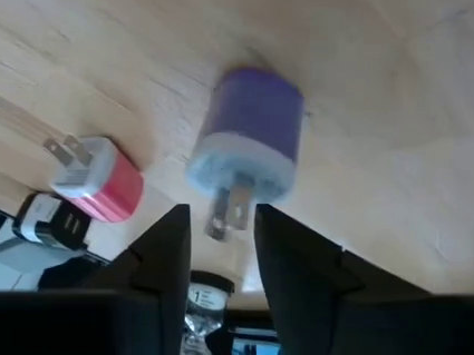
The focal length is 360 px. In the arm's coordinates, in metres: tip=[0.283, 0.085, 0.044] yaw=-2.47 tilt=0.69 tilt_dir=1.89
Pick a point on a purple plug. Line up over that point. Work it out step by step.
Purple plug: at (247, 138)
Where the gripper would land: (227, 201)
Error right in the picture ≈ 0.001 m
Error up in the picture ≈ 0.013 m
Picture right, in the arm's axes = (cos(yaw), sin(yaw)) = (cos(-2.47), sin(-2.47)) = (-0.783, -0.622)
Picture up, in the arm's axes = (-sin(yaw), cos(yaw)) = (0.622, -0.783)
Move = error right · picture right + error up · picture up = 0.001 · (-0.783, -0.622) + 0.013 · (0.622, -0.783) = (0.007, -0.011) m
Target = tip + move = (0.283, 0.085) + (0.007, -0.011) = (0.290, 0.074) m
Length of the move = √(0.007² + (-0.011)²) = 0.013 m
Lined up to begin with (within 0.02 m)? 0.013 < 0.02, so yes
